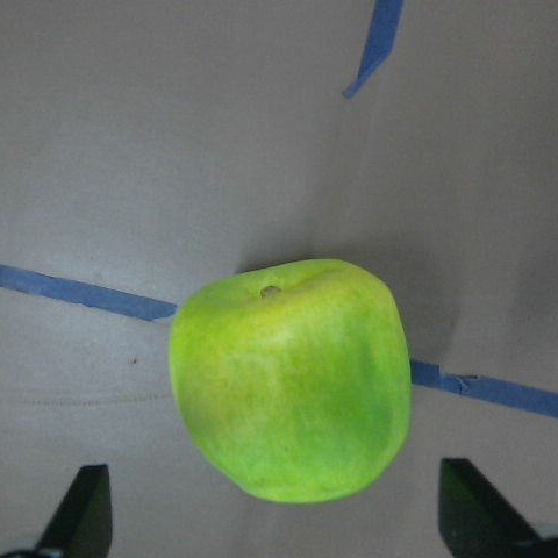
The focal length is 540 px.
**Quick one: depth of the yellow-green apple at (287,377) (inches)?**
About 6.1 in.

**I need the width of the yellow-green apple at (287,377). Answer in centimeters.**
About 7.6 cm.

